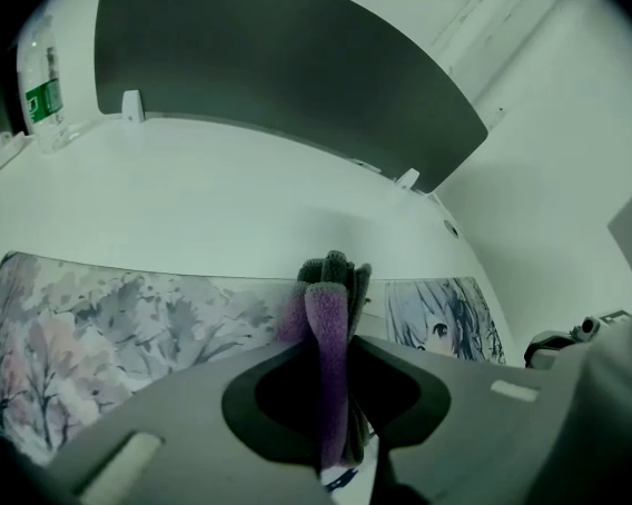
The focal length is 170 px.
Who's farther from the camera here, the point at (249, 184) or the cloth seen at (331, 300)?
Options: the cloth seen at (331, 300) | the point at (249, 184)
the point at (249, 184)
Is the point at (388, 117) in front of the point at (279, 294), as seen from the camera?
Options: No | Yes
No
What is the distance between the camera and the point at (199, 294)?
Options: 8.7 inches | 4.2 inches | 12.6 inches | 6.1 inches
4.2 inches
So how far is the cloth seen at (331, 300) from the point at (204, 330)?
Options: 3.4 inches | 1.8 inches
3.4 inches
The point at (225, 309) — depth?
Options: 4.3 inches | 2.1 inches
4.3 inches
